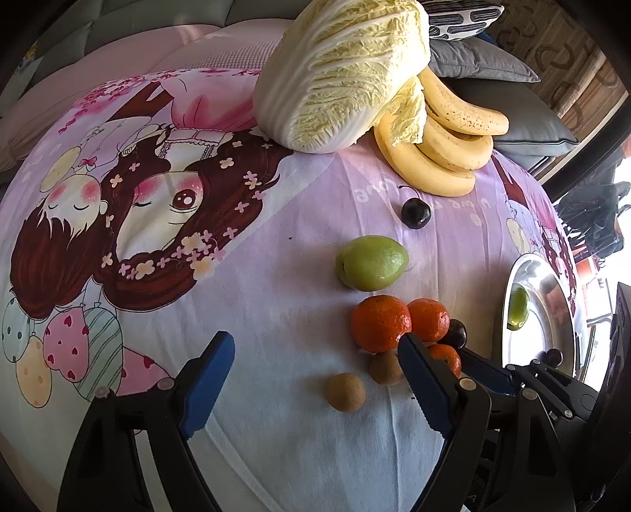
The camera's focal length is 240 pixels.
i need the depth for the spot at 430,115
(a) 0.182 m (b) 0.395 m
(a) 0.182 m
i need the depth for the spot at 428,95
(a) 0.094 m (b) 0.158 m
(b) 0.158 m
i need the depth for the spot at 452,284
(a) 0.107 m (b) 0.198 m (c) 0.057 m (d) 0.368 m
(b) 0.198 m
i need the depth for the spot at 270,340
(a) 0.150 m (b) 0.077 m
(a) 0.150 m
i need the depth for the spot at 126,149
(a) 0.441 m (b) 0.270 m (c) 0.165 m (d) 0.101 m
(c) 0.165 m
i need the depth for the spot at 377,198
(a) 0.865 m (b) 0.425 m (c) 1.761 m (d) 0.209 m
(d) 0.209 m
